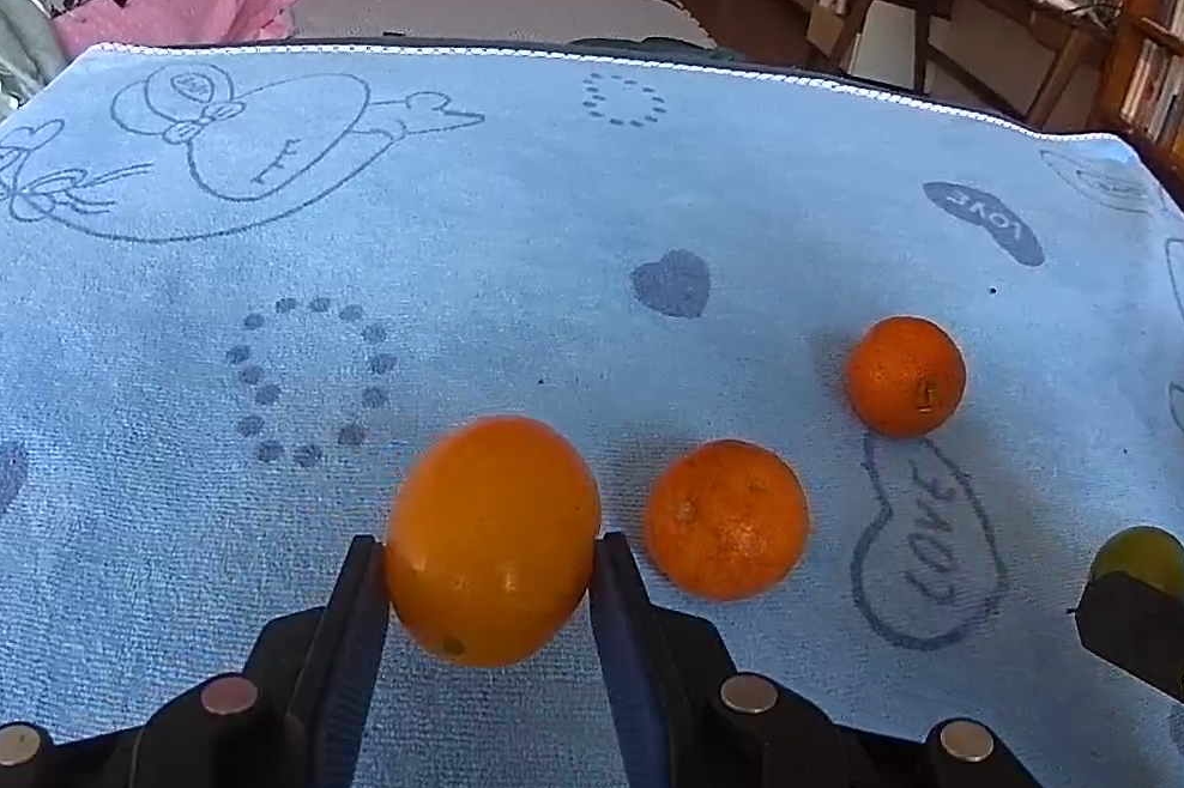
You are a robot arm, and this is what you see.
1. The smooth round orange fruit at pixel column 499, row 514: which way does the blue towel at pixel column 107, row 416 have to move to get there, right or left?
Right.
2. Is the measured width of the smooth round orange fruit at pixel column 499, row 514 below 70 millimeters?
Yes.
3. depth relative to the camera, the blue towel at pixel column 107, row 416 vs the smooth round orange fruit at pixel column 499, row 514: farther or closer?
Farther.
